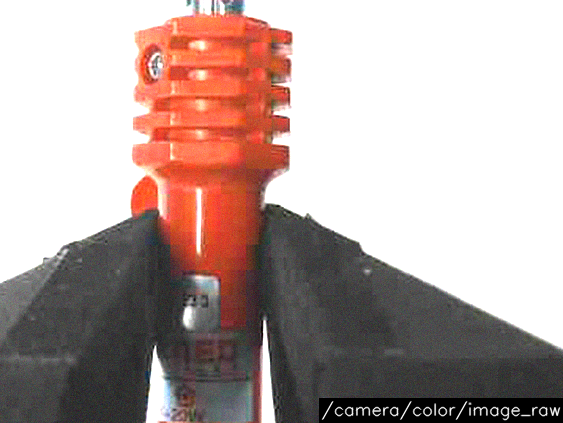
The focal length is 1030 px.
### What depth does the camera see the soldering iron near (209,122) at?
5.7 in

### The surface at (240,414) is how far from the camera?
5.9 in

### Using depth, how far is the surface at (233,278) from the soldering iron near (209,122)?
0.9 in

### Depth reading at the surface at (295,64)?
8.4 in

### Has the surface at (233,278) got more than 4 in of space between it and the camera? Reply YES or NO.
YES

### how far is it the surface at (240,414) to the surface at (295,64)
3.4 in

